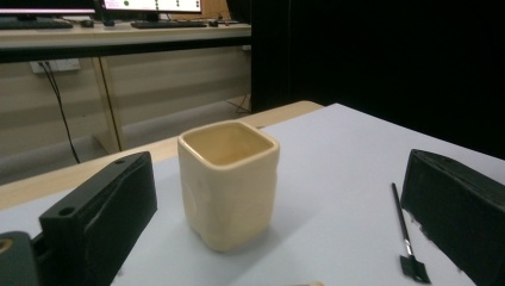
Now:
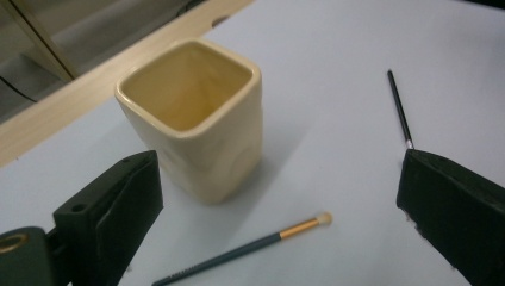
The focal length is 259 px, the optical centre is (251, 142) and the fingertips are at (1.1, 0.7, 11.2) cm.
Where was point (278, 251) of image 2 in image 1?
out of view
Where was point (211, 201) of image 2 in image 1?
[218, 249]
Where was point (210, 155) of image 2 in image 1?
[230, 190]
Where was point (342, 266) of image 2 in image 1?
out of view
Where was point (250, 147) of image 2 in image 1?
[262, 205]
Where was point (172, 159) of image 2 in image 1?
[200, 189]
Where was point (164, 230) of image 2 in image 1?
[170, 265]
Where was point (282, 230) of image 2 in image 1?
out of view
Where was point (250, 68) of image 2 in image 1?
[272, 141]
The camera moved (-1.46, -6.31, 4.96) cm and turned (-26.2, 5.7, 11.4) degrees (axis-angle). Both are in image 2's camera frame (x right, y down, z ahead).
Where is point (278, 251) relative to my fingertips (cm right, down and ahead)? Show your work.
Same point in image 1: out of view, so can't triangulate
Estimated depth: about 21.3 cm
Right of the camera = (x - centre x) * depth / focal length = (278 - 251) * 21.3 / 259 = 2.2 cm
Down from the camera = (y - centre y) * depth / focal length = (251 - 142) * 21.3 / 259 = 9.0 cm
From the fingertips = (right, down, depth) - fingertips = (2.2, 9.0, 21.3) - (1.1, 0.7, 11.2) = (1.1, 8.3, 10.1) cm
Would closing now pinch that exact spot? no
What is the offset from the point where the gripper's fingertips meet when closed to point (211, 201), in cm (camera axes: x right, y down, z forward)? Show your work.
Same point in image 1: (218, 249)
Lens distortion: small
Corrected for the turn = (218, 249) rotated by (26.2, -5.7, -11.4) degrees = (204, 133)
Shift in y = 133 - 201 = -68 px
Pixels from centre = 133 - 142 = -9 px
Depth = (focal length * move down - pixels from centre * move ahead) / shift = (259 * (-6.31) - (-9) * 4.96) / (-68) = (-1634.29 - (-44.64)) / (-68) = -1589.65 / (-68) = 23.4 cm
Right of the camera = (x - centre x) * depth / focal length = (211 - 251) * 23.4 / 259 = -3.6 cm
Down from the camera = (y - centre y) * depth / focal length = (201 - 142) * 23.4 / 259 = 5.3 cm
From the fingertips = (right, down, depth) - fingertips = (-3.6, 5.3, 23.4) - (1.1, 0.7, 11.2) = (-4.7, 4.6, 12.2) cm
Would closing now pinch that exact spot? no
